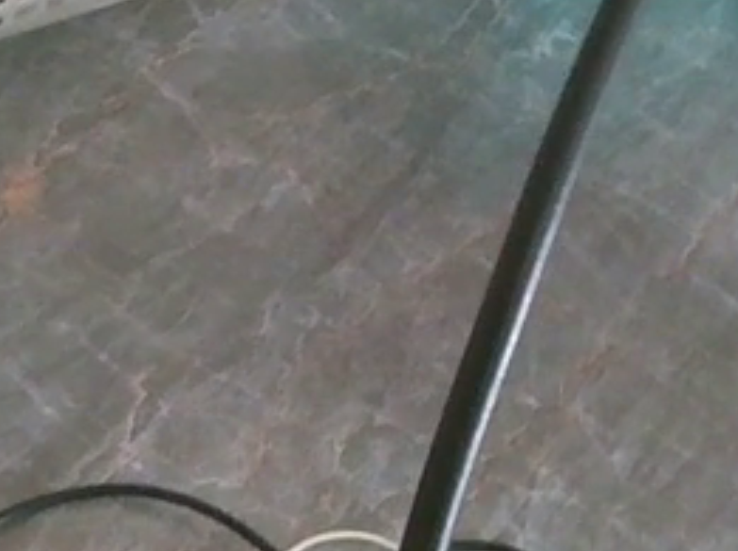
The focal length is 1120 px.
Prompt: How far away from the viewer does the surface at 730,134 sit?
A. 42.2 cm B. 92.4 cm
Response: A.

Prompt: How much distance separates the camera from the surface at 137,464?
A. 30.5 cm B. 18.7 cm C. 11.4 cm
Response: A.

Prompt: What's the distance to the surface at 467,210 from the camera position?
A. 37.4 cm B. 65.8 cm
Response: A.

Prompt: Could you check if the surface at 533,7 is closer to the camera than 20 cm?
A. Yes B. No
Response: B.

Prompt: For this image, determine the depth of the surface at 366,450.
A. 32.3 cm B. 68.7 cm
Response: A.

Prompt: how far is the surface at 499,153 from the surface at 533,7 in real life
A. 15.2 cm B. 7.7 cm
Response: B.

